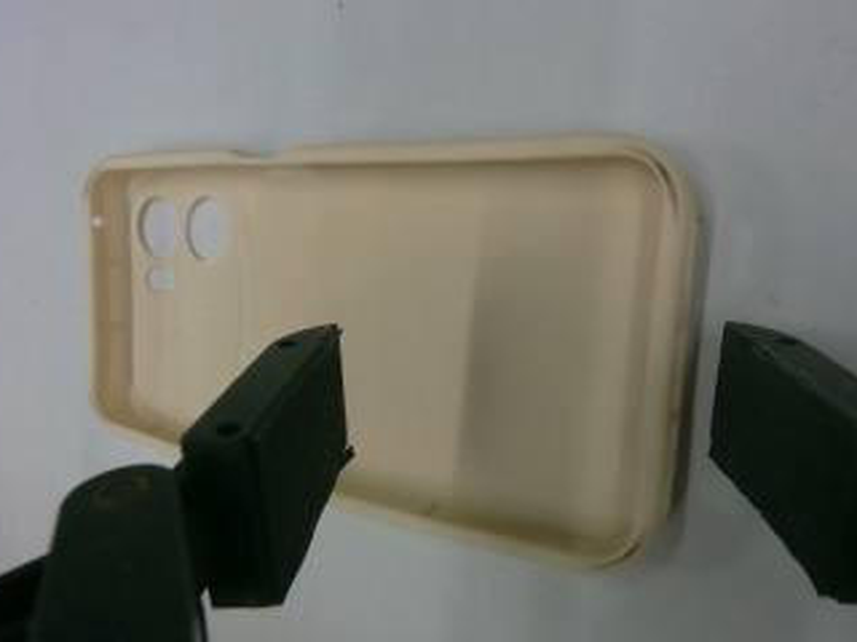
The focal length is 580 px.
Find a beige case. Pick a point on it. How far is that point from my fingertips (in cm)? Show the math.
Where the fingertips would meet: at (533, 359), depth: about 11.4 cm
Beige case: at (491, 258), depth: about 12.4 cm
Forward = object depth - fingertip depth = 12.4 - 11.4 = 1.0 cm
Right of the fingertips: about -0.8 cm
Down from the fingertips: about -2.1 cm
Total distance = sqrt(forward^2 + right^2 + down^2) = sqrt(1.0^2 + (-0.8)^2 + (-2.1)^2) = 2.5 cm
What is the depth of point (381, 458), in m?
0.141
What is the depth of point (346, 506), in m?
0.142
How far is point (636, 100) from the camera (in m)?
0.108
